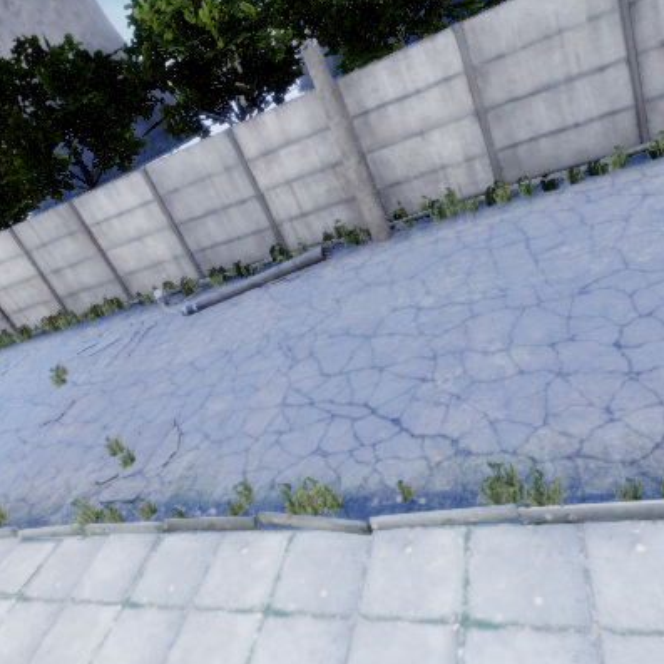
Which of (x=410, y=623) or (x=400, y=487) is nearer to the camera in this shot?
(x=410, y=623)

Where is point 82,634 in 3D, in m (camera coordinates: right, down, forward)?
(-2.93, 3.53, 6.15)

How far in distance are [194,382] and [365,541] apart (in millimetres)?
5837

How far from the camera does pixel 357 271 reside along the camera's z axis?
1213 cm

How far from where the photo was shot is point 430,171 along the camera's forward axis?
42.6ft

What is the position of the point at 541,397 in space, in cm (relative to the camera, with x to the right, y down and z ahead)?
(247, 76, 665)

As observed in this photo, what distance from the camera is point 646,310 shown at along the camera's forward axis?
7269mm

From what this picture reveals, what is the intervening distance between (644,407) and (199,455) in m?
5.99

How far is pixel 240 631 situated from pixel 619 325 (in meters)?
5.85

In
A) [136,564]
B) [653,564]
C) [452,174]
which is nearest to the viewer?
[653,564]

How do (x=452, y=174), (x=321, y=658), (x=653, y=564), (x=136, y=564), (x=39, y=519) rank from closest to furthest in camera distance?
(x=653, y=564), (x=321, y=658), (x=136, y=564), (x=39, y=519), (x=452, y=174)

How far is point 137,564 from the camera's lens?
22.1 ft

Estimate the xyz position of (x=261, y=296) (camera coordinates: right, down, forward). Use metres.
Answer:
(-1.78, -0.90, 13.17)

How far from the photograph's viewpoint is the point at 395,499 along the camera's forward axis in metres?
6.15

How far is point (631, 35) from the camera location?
1066cm

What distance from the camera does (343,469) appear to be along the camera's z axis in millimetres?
6871

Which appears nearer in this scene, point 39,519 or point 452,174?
point 39,519

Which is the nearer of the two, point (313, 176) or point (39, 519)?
point (39, 519)

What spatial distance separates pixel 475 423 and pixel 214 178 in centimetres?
1063

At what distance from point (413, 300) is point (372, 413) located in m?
3.06

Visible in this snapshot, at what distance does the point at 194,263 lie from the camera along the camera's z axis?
16074 mm

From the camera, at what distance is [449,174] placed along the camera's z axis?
42.4ft

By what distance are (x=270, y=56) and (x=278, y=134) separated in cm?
717
